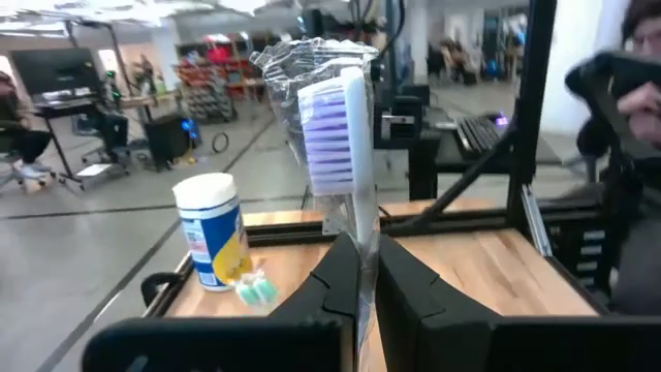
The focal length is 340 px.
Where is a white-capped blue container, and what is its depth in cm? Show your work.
Pixel: (205, 192)
Endpoints: (187, 238), (242, 225)
Span in pixels = √((242 - 187)² + (238 - 225)²) = 57 px
True span ≈ 10.6 cm
Depth = focal length × true span / span in pixels = 340 × 10.6 / 57 = 63.2 cm
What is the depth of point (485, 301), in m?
0.627
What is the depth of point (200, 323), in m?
0.035
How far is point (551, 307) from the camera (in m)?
0.600
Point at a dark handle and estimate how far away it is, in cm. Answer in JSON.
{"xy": [157, 279], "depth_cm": 74.4}
